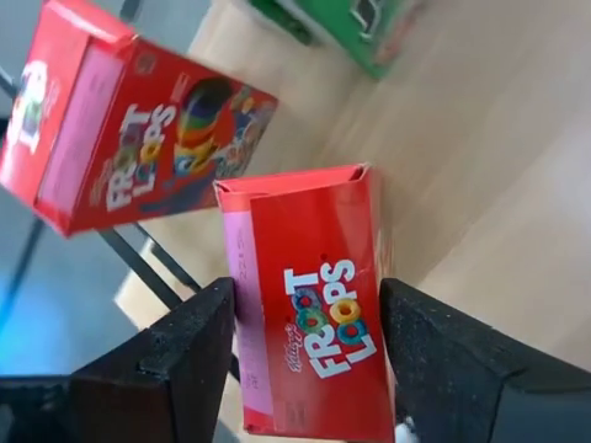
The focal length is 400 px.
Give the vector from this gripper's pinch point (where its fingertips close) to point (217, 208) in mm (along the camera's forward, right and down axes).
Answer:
(142, -53, -28)

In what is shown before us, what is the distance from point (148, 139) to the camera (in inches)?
5.82

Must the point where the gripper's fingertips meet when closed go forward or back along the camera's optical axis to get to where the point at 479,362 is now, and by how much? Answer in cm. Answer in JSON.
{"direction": "back", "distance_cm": 4.6}

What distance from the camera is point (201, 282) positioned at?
0.861 ft

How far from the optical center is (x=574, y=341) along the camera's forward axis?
313 mm

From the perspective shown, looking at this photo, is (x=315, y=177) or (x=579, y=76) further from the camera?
(x=579, y=76)

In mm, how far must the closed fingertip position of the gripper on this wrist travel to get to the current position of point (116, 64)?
90

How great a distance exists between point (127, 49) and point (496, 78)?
0.519ft

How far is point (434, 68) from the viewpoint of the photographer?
0.196 m

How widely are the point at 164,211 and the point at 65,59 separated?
8.1 cm

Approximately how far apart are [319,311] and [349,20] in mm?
101

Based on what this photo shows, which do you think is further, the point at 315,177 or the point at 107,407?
the point at 315,177

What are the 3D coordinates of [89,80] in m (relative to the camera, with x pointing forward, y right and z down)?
(0.119, -0.064, -0.043)

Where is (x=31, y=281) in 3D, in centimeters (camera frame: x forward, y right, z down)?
(185.7, -129.0, 29.1)

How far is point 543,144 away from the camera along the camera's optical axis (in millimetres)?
182

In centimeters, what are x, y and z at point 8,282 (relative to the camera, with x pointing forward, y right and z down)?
(193.2, -146.9, 31.1)

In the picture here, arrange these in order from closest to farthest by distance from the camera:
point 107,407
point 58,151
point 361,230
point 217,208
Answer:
point 107,407 → point 361,230 → point 58,151 → point 217,208

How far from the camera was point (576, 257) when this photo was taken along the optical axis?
0.307m

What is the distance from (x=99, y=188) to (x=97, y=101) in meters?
0.033

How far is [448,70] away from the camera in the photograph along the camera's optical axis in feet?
0.634

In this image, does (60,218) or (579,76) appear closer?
(60,218)

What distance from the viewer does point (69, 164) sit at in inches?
5.02

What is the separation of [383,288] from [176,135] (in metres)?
0.106

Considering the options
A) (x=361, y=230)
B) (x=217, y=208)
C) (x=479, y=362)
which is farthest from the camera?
(x=217, y=208)

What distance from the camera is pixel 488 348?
6.9cm

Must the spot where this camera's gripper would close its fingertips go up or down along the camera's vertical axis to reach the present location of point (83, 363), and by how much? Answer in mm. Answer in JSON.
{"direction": "down", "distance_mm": 636}

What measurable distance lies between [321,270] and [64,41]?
10.5 cm
